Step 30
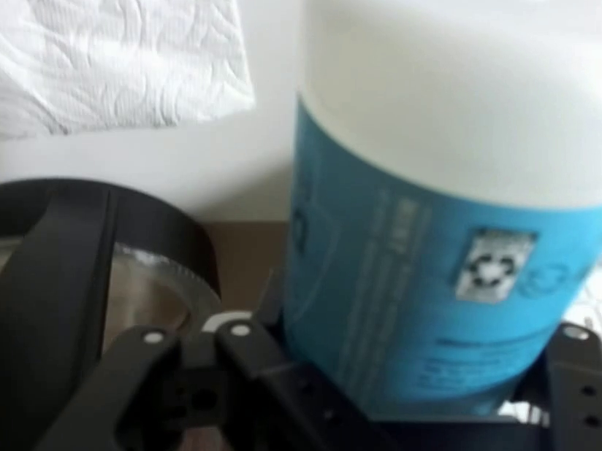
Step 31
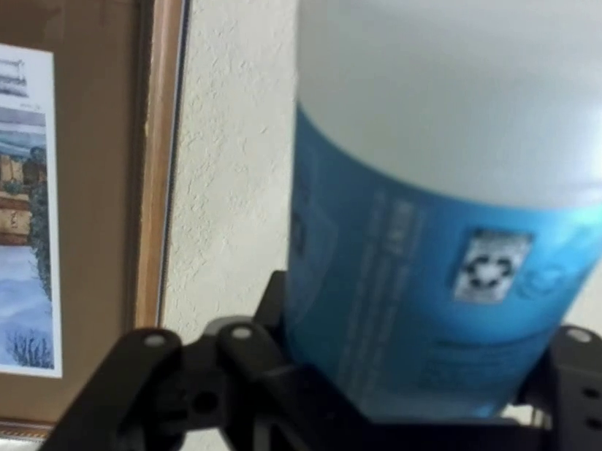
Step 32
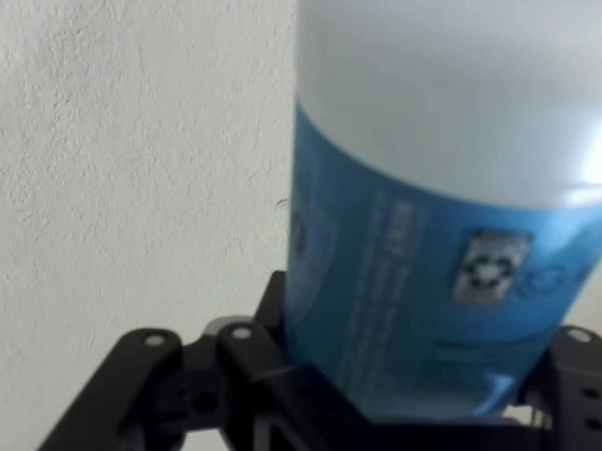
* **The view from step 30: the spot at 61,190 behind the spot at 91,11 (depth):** 6 centimetres
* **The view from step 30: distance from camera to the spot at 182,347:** 12 centimetres
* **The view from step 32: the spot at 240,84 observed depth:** 43 centimetres
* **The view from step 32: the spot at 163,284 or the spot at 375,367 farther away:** the spot at 163,284
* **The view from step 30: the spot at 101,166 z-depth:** 26 centimetres
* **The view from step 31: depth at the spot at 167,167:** 47 centimetres
